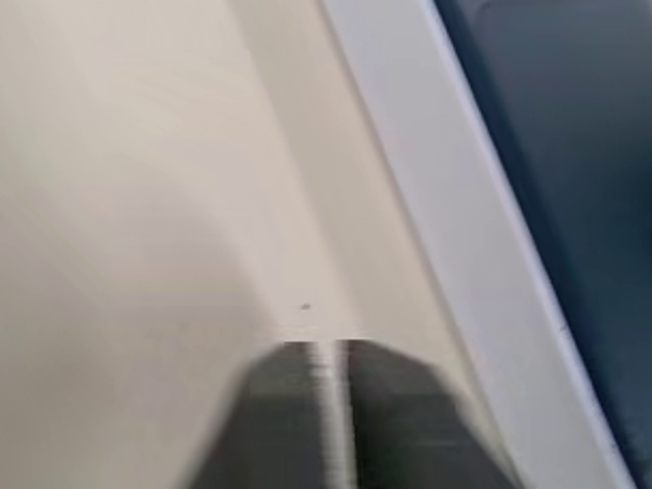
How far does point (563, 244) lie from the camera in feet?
0.435

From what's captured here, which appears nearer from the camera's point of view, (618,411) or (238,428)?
(238,428)

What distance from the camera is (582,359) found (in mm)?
131

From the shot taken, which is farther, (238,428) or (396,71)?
(396,71)

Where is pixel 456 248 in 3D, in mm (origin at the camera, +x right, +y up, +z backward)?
(20, -1, -136)

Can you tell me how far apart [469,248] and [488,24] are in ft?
0.116

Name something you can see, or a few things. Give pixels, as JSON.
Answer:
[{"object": "phone", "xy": [612, 182]}]

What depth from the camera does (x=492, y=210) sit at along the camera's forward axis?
13.1 cm

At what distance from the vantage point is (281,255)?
12.7cm

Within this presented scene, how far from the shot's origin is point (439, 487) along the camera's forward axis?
6.8 cm

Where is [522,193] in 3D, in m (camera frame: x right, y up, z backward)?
(0.030, 0.008, -0.133)

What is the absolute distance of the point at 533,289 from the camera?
0.129 metres

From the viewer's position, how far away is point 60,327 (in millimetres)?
96

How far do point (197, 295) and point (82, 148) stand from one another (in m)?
0.024

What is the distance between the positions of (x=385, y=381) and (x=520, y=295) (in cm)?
5.4

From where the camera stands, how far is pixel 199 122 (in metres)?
0.123

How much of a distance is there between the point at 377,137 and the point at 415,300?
29 millimetres
